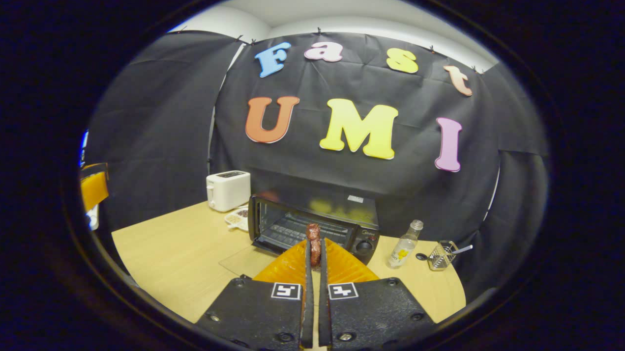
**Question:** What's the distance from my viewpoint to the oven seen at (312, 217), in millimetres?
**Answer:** I'd say 360mm.

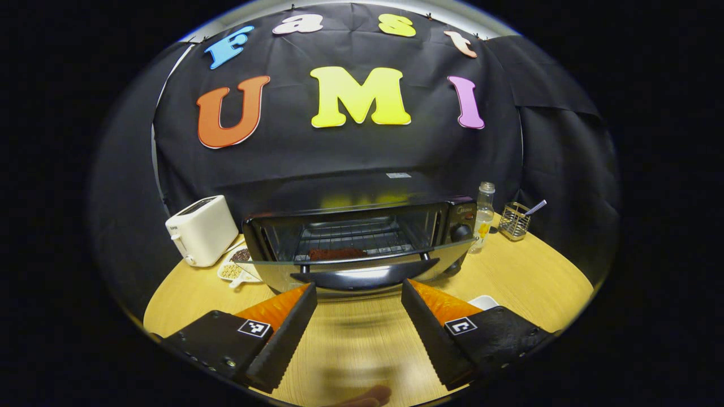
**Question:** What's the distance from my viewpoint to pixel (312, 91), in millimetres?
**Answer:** I'd say 432mm.

